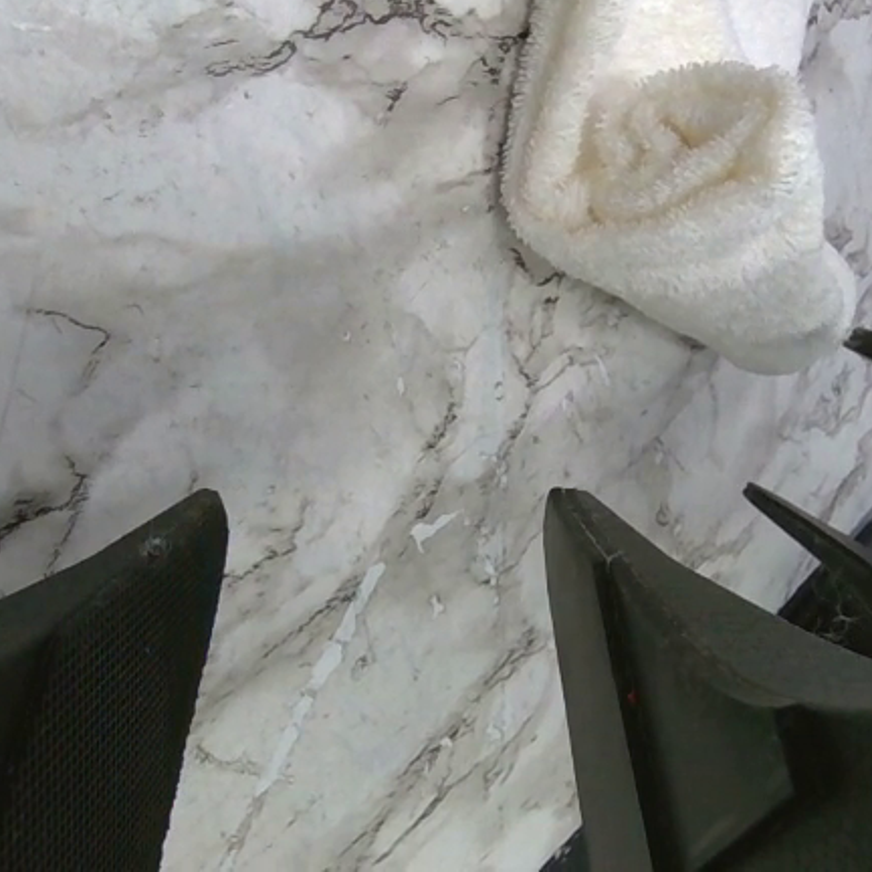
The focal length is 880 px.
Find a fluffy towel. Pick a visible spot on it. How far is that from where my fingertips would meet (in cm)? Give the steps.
Where the fingertips would meet: at (382, 507), depth ≈ 14.9 cm
Fluffy towel: at (665, 164), depth ≈ 21.1 cm
Forward = object depth − fingertip depth = 21.1 − 14.9 = 6.2 cm
Right of the fingertips ≈ 6.5 cm
Down from the fingertips ≈ -7.5 cm
Straight-line distance = √(forward² + right² + down²) = √(6.2² + 6.5² + (-7.5)²) = 11.7 cm
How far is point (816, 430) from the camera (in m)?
0.472
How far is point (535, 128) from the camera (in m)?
0.204
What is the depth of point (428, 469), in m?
0.232
